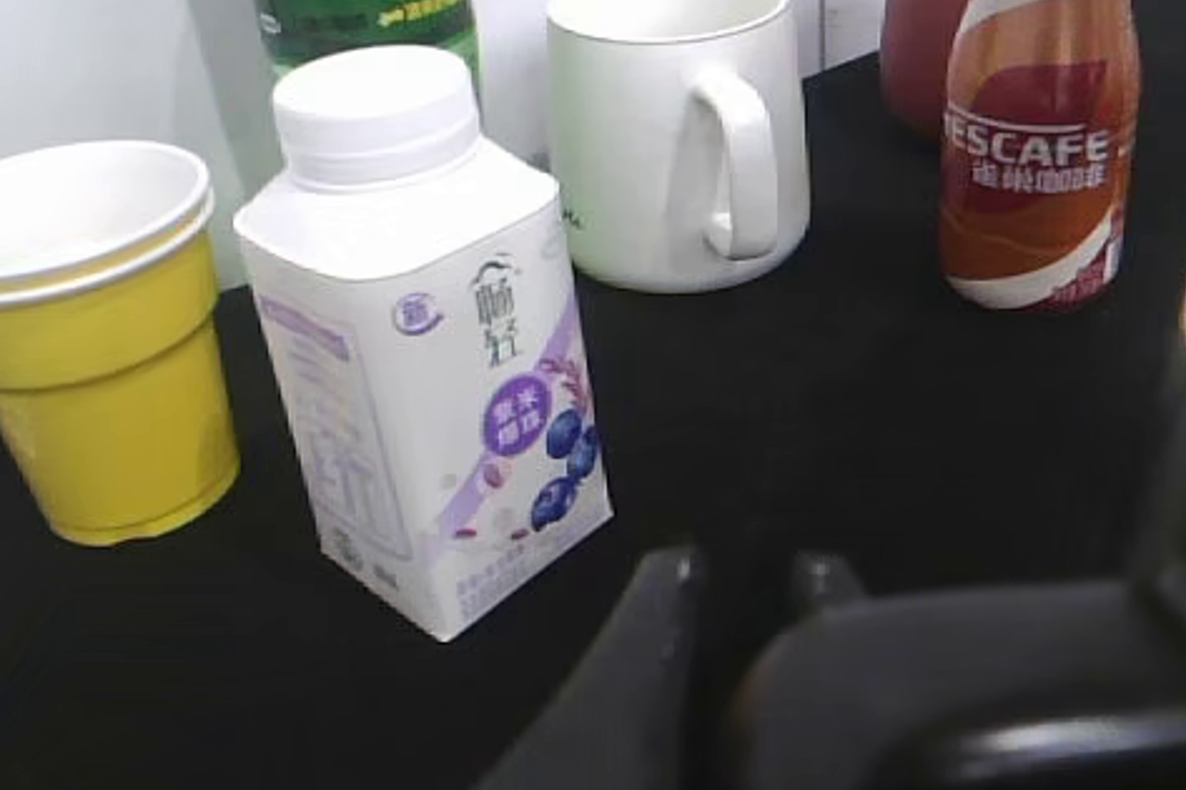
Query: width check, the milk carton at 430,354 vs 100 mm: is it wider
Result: No.
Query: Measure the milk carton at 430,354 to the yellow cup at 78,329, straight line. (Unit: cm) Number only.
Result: 9.1
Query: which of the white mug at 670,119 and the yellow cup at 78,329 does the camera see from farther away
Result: white mug
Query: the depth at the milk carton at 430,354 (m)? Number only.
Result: 0.249
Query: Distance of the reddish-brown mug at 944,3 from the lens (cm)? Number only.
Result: 47.9
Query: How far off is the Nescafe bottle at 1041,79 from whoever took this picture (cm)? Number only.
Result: 35.6
